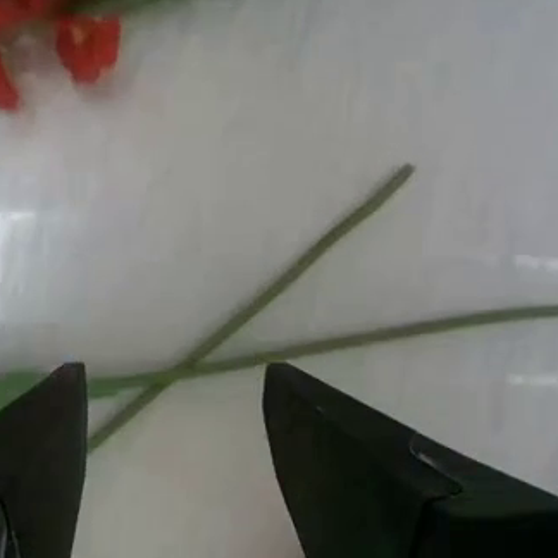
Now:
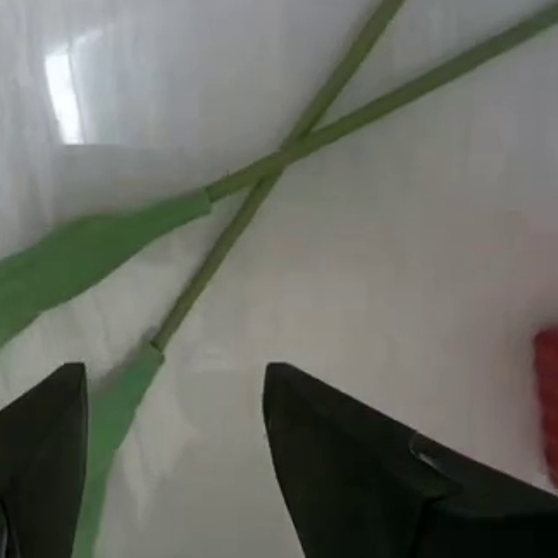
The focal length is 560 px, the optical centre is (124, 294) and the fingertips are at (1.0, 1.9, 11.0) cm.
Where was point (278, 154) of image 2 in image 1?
[170, 371]
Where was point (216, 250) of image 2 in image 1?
[111, 424]
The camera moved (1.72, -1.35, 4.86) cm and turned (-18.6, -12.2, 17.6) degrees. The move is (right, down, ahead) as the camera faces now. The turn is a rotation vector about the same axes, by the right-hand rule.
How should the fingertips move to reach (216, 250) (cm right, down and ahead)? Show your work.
In image 1: (111, 424)
Lens distortion: small
With the camera's turn undone = (111, 424) rotated by (18.6, 12.2, -17.6) degrees = (242, 222)
Parallax in y = 222 - 250 = -28 px
Pixels from centre = 222 - 294 = -72 px
Depth = (focal length * move down - pixels from centre * move ahead) / parallax = (560 * (-1.35) - (-72) * 4.86) / (-28) = (-756 - (-349.92)) / (-28) = -406.08 / (-28) = 14.5 cm
Right of the camera = (x - centre x) * depth / focal length = (216 - 124) * 14.5 / 560 = 2.4 cm
Down from the camera = (y - centre y) * depth / focal length = (250 - 294) * 14.5 / 560 = -1.1 cm
From the fingertips = (right, down, depth) - fingertips = (2.4, -1.1, 14.5) - (1.0, 1.9, 11.0) = (1.4, -3.0, 3.5) cm
Would closing now pinch that exact spot? no
